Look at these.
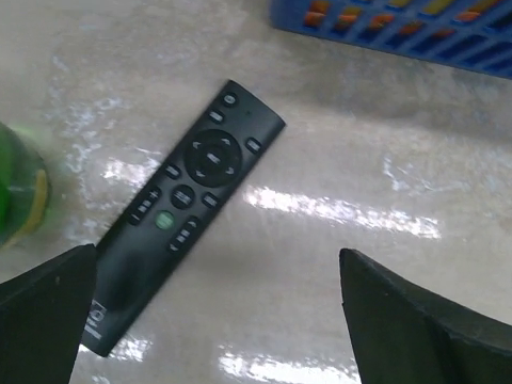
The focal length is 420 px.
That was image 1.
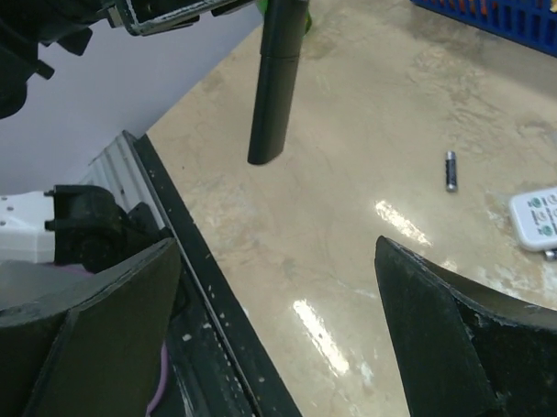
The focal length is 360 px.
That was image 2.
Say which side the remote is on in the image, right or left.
right
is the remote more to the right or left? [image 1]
left
